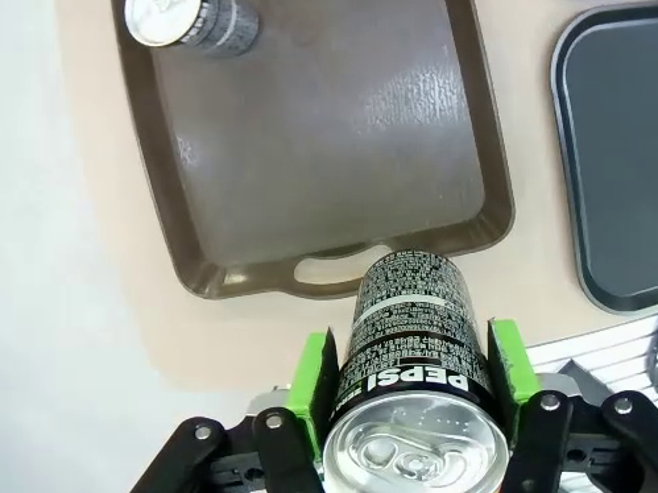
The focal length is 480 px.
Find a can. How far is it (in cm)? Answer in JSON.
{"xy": [414, 440], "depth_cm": 10.4}
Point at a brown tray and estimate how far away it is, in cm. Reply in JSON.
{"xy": [342, 140], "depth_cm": 37.3}
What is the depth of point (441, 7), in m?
0.34
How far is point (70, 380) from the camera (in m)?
0.66
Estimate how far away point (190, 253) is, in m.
0.40
